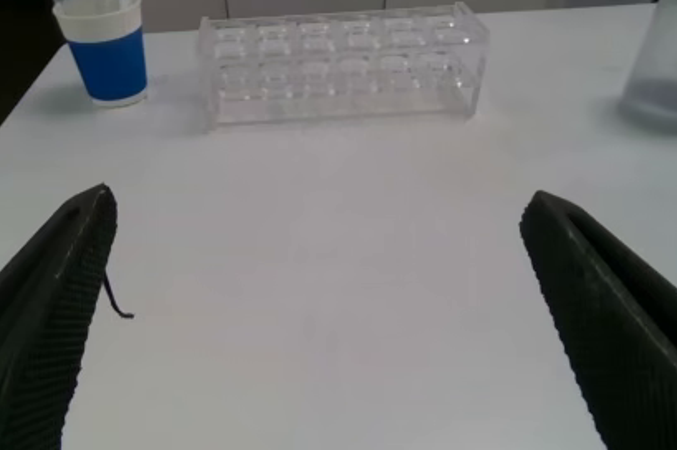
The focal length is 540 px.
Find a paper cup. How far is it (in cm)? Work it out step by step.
Location: (103, 35)
Opposite edges: (72, 51), (141, 45)
Size in the image = sqrt((141 - 72)^2 + (51 - 45)^2) = 69 px
True size ≈ 6.3 cm
Depth = focal length * true size / size in the image = 540 * 6.3 / 69 = 49.3 cm
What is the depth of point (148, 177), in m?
0.426
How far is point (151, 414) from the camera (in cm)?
27.1
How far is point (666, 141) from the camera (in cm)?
42.3
